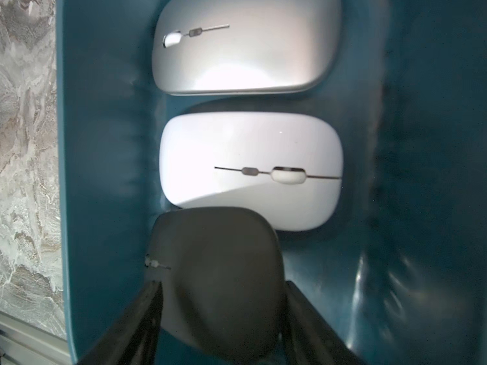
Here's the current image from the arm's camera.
### What is the distance that the fingertips are from the silver-grey mouse at column 245, row 39, in centimeters? A rough figure will do. Write numbers in words.
Eleven centimetres

### Gripper pointing at the glossy white mouse at column 252, row 164 with under 2 centimetres of offset from its axis? (yes/no)
No

### how far is the glossy white mouse at column 252, row 164 in front of gripper along the direction its pointing
[centimeters] A rough figure will do. Write numbers in words.
Four centimetres

### Estimate the camera's range to the matte black computer mouse at column 218, row 252. [centimeters] A rough figure will do. Write numbers in words.
Nine centimetres

